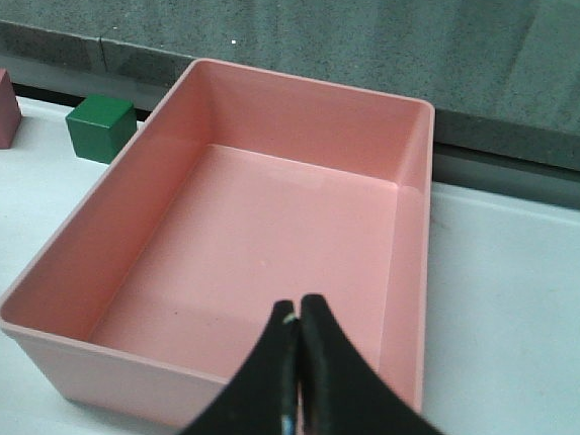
- Between the spot at x=48, y=133 and the spot at x=49, y=383, which is at greater depth? Use a full sentence.
- Checking the spot at x=48, y=133 against the spot at x=49, y=383, the farther from the camera turns out to be the spot at x=48, y=133.
- How far does the camera sit from the spot at x=201, y=115? I need it in cm. Round it. Use a full sentence.
- The spot at x=201, y=115 has a depth from the camera of 52 cm.
- The spot at x=197, y=10 is how far from the camera? I need it in cm. Round it. Use a full sentence.
- From the viewpoint of this photo, the spot at x=197, y=10 is 59 cm away.
- Looking at this photo, what's the depth of the spot at x=8, y=246? I need it in cm. Round it. Use a full sentence.
- In this image, the depth of the spot at x=8, y=246 is roughly 44 cm.
- How far is the spot at x=325, y=372 from where the picture was taken? I need it in cm. Round it. Use a full sentence.
- As far as I can tell, the spot at x=325, y=372 is 8 cm from the camera.
- distance camera the spot at x=224, y=297
I need it in cm. Round it. Use a full sentence.
- The picture puts the spot at x=224, y=297 at a depth of 42 cm.
- Work out how far the spot at x=325, y=372 is from the spot at x=201, y=115. I need it in cm. Round it. Use a full sentence.
- Measured point to point, the spot at x=325, y=372 and the spot at x=201, y=115 are 47 cm apart.
